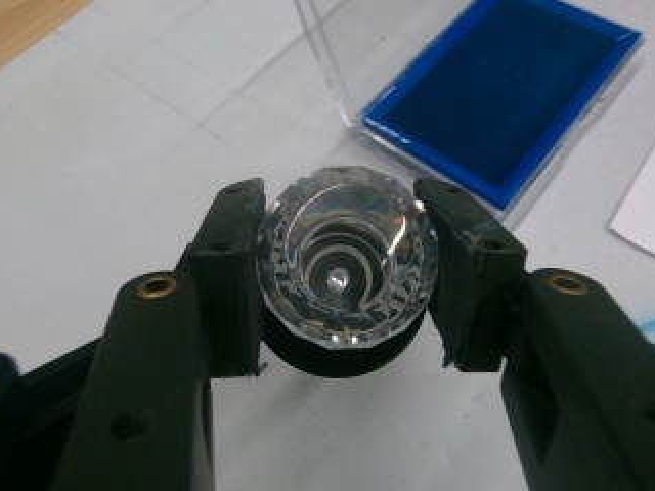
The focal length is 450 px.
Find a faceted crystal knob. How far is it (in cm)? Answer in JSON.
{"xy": [346, 236], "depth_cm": 9.1}
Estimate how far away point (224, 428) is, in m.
0.18
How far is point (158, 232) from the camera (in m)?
0.22
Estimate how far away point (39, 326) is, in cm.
20.4
